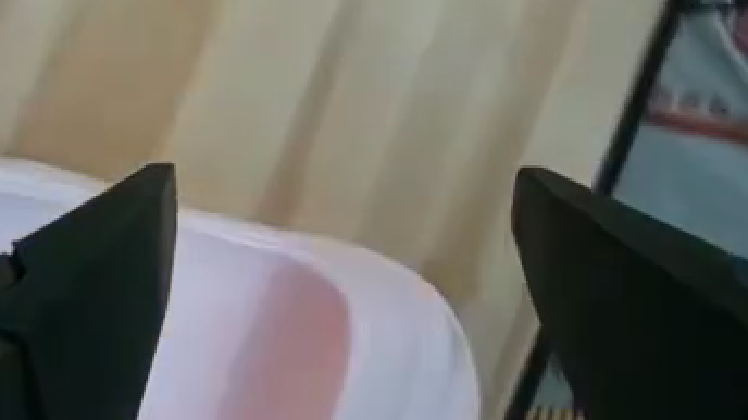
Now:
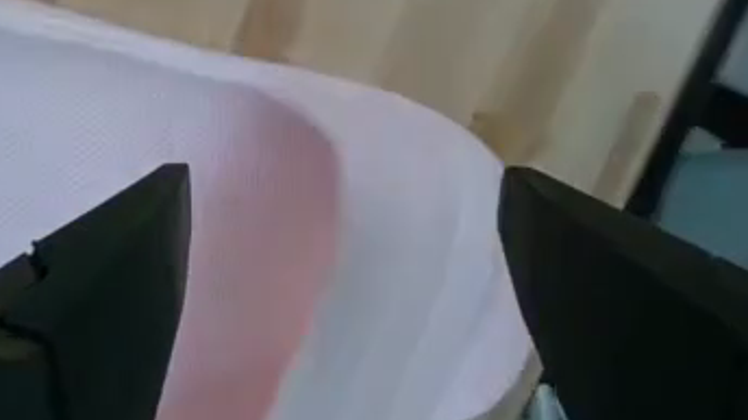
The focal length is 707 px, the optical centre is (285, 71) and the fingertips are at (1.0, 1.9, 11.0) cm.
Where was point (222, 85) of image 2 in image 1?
[259, 252]
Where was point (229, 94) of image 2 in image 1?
[265, 260]
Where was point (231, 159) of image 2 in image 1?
[257, 307]
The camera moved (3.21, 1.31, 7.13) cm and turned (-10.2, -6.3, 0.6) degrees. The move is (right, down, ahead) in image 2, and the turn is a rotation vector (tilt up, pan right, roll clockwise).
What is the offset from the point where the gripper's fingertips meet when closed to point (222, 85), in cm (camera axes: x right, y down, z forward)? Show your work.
Match in image 1: (259, 252)
Lens distortion: small
Without the rotation = (259, 252) rotated by (10.2, 6.3, -0.6) degrees = (338, 122)
Parallax in x = 338 − 222 = 116 px
Pixels from centre = 338 − 285 = 53 px
Depth = (focal length × move right − pixels from centre × move ahead) ÷ parallax = (707 × 3.21 − 53 × 7.13) ÷ 116 = (2269.47 − 377.89) ÷ 116 = 1891.58 ÷ 116 = 16.3 cm
Right of the camera = (x − centre x) × depth ÷ focal length = (222 − 285) × 16.3 ÷ 707 = -1.5 cm
Down from the camera = (y − centre y) × depth ÷ focal length = (85 − 71) × 16.3 ÷ 707 = 0.3 cm
From the fingertips = (right, down, depth) − fingertips = (-1.5, 0.3, 16.3) − (1.0, 1.9, 11.0) = (-2.5, -1.6, 5.3) cm
Between the fingers? no
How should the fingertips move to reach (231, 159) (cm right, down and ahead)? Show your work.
Match in image 1: (257, 307)
Lens distortion: small
Without the rotation = (257, 307) rotated by (10.2, 6.3, -0.6) degrees = (336, 174)
Parallax in x = 336 − 231 = 105 px
Pixels from centre = 336 − 285 = 51 px
Depth = (focal length × move right − pixels from centre × move ahead) ÷ parallax = (707 × 3.21 − 51 × 7.13) ÷ 105 = (2269.47 − 363.63) ÷ 105 = 1905.84 ÷ 105 = 18.2 cm
Right of the camera = (x − centre x) × depth ÷ focal length = (231 − 285) × 18.2 ÷ 707 = -1.4 cm
Down from the camera = (y − centre y) × depth ÷ focal length = (159 − 71) × 18.2 ÷ 707 = 2.3 cm
From the fingertips = (right, down, depth) − fingertips = (-1.4, 2.3, 18.2) − (1.0, 1.9, 11.0) = (-2.4, 0.4, 7.2) cm
Between the fingers? no
